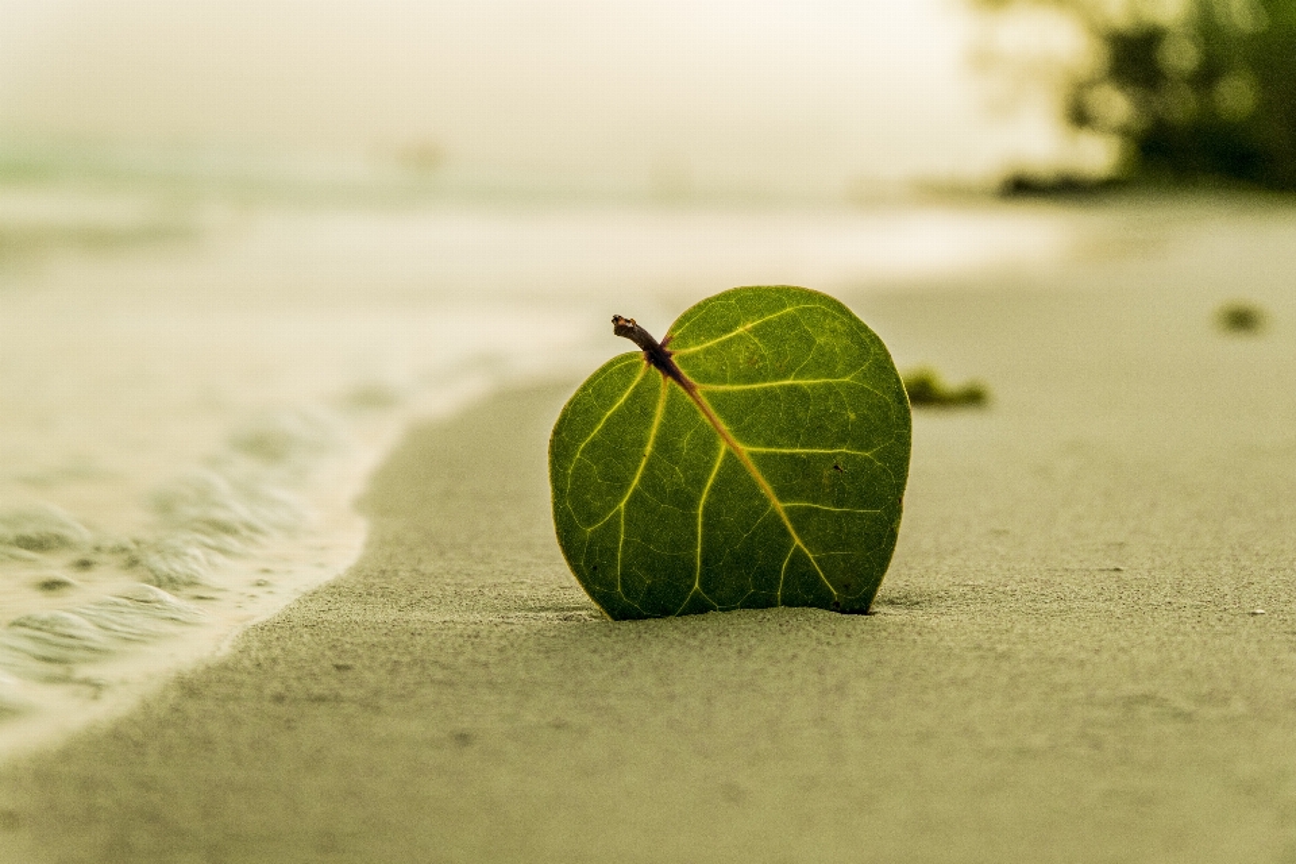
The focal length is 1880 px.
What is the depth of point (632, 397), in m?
0.751
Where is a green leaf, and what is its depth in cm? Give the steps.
Pixel: (736, 462)
Opposite edges: (558, 540), (901, 386)
Size in pixels = sqrt((901 - 558)^2 + (540 - 386)^2) = 376 px
Physical size: about 15.0 cm
Depth = focal length * physical size / size in pixels = 1880 * 15.0 / 376 = 75.0 cm
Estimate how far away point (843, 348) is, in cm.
74.8
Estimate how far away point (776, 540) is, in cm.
75.3
